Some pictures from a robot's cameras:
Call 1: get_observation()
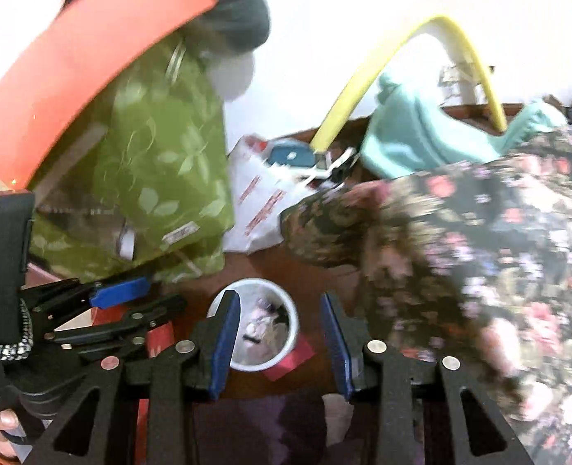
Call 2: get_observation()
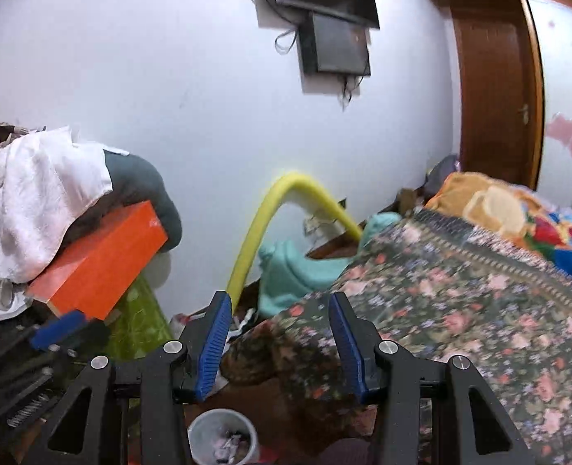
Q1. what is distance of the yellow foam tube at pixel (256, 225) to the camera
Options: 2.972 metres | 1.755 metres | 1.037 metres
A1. 1.037 metres

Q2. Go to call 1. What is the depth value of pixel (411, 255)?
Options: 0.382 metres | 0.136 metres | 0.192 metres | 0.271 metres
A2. 0.192 metres

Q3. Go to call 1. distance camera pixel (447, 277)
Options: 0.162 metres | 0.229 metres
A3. 0.162 metres

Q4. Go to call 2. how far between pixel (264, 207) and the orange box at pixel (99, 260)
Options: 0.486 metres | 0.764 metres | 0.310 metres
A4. 0.764 metres

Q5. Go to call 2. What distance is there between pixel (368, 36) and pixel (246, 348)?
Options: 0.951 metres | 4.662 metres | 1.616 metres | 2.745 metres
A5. 1.616 metres

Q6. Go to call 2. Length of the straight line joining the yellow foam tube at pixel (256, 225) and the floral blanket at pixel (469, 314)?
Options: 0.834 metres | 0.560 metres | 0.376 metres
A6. 0.834 metres

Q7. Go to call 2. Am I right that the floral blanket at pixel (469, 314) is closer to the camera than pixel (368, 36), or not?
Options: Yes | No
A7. Yes

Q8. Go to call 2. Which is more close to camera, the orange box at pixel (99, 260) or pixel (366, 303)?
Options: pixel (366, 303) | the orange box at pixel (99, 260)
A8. the orange box at pixel (99, 260)

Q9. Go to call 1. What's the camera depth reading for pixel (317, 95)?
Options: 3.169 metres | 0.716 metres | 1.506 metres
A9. 0.716 metres

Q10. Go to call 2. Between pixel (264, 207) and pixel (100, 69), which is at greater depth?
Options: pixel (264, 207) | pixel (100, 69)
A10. pixel (264, 207)

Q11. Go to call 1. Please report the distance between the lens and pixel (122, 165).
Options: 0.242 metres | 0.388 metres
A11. 0.242 metres

